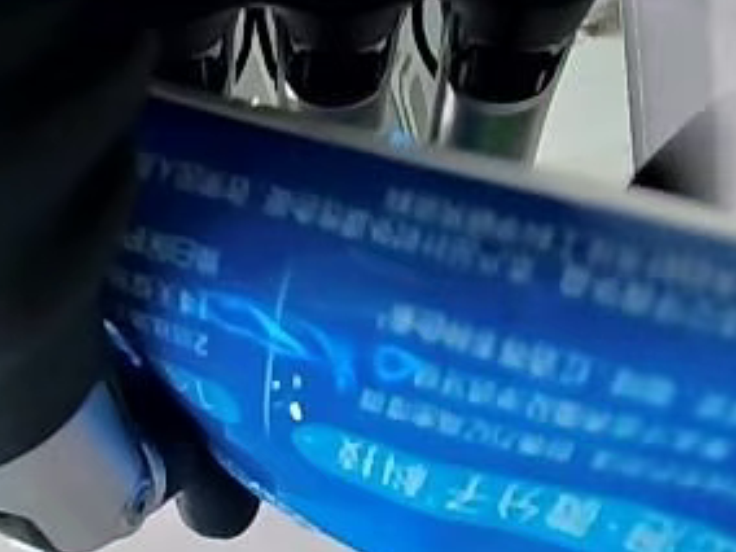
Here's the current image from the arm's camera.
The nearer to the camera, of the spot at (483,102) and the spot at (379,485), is the spot at (379,485).
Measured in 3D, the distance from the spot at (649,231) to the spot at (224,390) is 5 centimetres.
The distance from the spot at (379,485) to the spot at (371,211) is 3 centimetres.
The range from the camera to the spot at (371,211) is 9 centimetres.
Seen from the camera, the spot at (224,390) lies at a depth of 9 centimetres.
